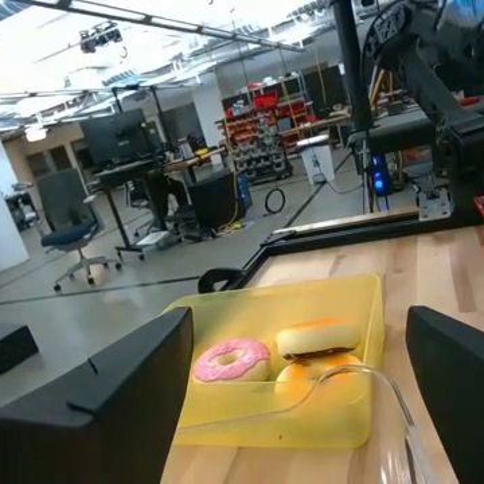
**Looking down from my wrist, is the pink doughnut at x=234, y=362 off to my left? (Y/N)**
Y

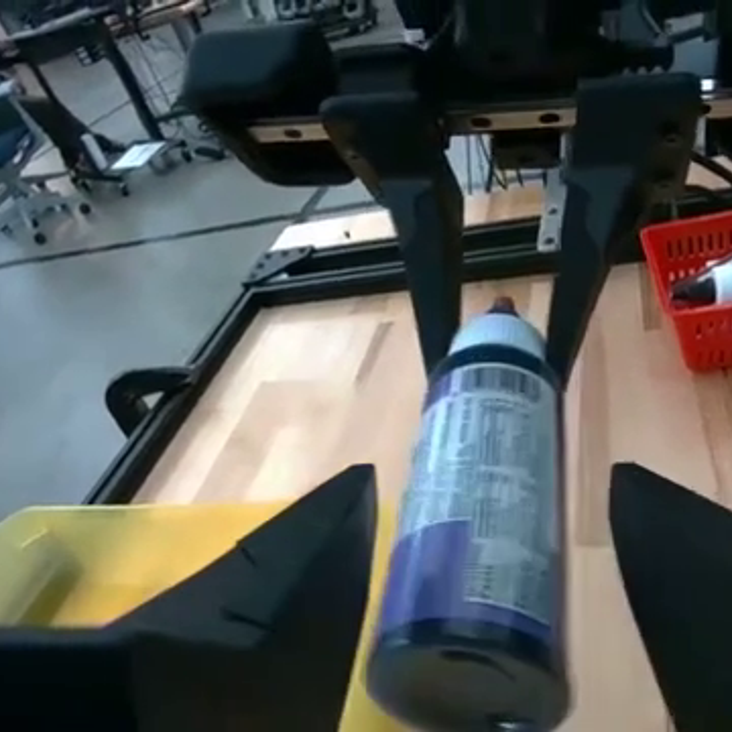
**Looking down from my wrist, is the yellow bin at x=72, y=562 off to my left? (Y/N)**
Y

